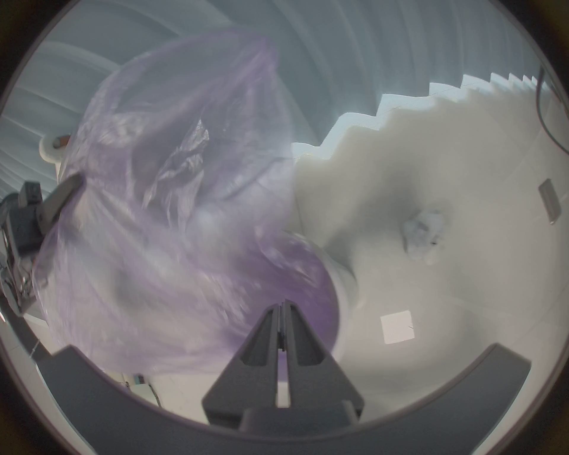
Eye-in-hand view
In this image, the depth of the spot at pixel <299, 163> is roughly 20.7 inches.
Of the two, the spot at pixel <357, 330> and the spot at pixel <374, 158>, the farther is the spot at pixel <374, 158>.
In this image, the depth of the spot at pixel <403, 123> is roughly 13.5 inches.
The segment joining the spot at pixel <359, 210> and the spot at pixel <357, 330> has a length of 12.0 inches.
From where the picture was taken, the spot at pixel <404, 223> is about 12.1 inches away.
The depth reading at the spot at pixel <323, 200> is 17.5 inches.
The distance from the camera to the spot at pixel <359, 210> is 15.1 inches.
